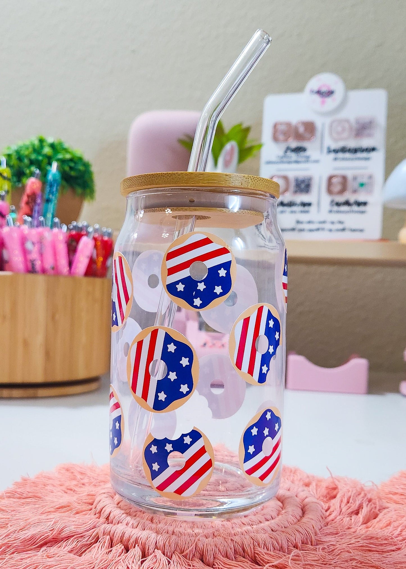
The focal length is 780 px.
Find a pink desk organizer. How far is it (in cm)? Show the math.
Location: (327, 375)
Opposite edges: (286, 373), (367, 377)
Apparent size = sqrt((367 - 286)^2 + (377 - 373)^2) = 81 px
Physical size: about 7.1 cm
Distance = focal length * physical size / apparent size = 780 * 7.1 / 81 = 68.4 cm
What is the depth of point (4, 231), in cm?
58.4
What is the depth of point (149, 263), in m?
0.350
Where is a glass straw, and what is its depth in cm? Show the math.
Location: (204, 149)
Opposite edges: (150, 425), (258, 29)
Apparent size = sqrt((258 - 150)^2 + (425 - 29)^2) = 410 px
Physical size: about 18.5 cm
Distance = focal length * physical size / apparent size = 780 * 18.5 / 410 = 35.2 cm
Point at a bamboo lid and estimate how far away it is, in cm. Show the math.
Location: (198, 182)
Opposite edges: (122, 181), (278, 184)
Apparent size = sqrt((278 - 122)^2 + (184 - 181)^2) = 156 px
Physical size: about 6.7 cm
Distance = focal length * physical size / apparent size = 780 * 6.7 / 156 = 33.5 cm
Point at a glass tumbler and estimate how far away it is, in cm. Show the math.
Location: (197, 345)
Opposite edges: (197, 516), (200, 175)
Apparent size = sqrt((200 - 197)^2 + (516 - 175)^2) = 341 px
Physical size: about 15.1 cm
Distance = focal length * physical size / apparent size = 780 * 15.1 / 341 = 34.5 cm
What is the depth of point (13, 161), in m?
0.673
